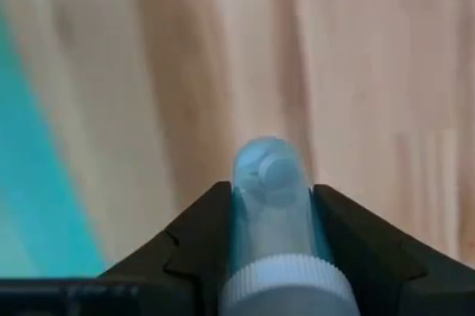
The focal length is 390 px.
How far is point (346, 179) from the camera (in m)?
0.241
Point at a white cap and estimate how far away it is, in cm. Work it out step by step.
Pixel: (287, 299)
Endpoints: (221, 301), (354, 301)
Size in the image = 354 - 221 = 133 px
Actual size ~ 2.4 cm
Depth = focal length * actual size / size in the image = 390 * 2.4 / 133 = 7.0 cm
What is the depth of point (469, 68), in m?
0.227
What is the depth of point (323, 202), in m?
0.097
